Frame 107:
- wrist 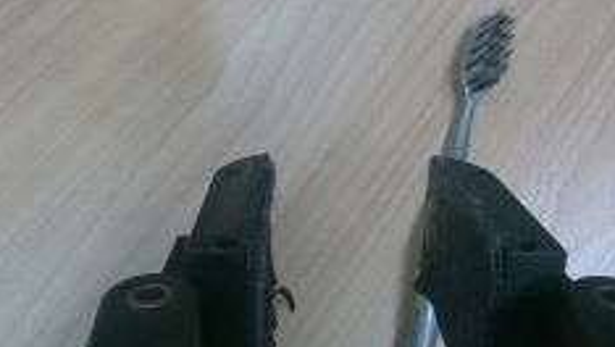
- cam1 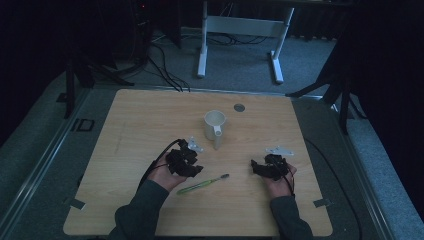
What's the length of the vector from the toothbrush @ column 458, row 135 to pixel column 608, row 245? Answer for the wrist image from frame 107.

~0.061 m

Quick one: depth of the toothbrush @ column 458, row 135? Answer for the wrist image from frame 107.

~0.196 m

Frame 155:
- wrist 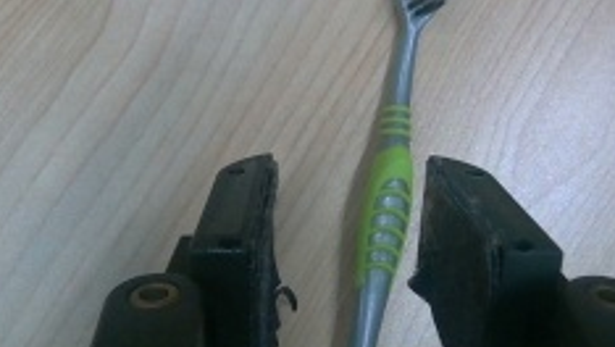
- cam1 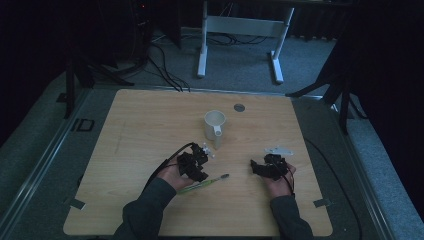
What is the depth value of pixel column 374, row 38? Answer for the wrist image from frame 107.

~0.210 m

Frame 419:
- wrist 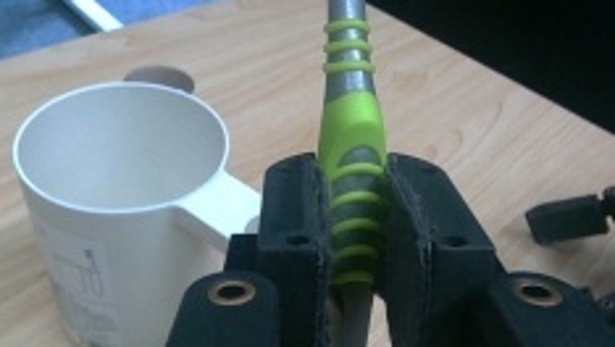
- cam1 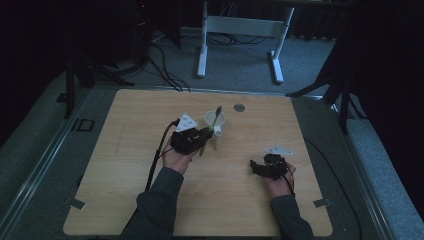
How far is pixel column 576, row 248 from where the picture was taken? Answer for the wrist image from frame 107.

~0.188 m

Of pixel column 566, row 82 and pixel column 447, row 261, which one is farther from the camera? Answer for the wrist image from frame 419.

pixel column 566, row 82

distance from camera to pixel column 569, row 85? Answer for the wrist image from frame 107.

~0.207 m

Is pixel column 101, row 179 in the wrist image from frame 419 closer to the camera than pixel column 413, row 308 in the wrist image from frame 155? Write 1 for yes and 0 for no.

0

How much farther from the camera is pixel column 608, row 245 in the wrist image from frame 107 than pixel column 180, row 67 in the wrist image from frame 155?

0.025 m

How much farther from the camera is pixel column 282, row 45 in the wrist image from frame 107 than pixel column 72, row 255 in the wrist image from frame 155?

0.052 m

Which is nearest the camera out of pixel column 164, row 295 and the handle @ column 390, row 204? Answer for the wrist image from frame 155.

pixel column 164, row 295

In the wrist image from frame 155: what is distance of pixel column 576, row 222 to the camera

~0.163 m

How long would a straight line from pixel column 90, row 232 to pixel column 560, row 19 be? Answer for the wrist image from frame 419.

~1.233 m

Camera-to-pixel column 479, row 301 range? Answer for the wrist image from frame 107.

~0.081 m

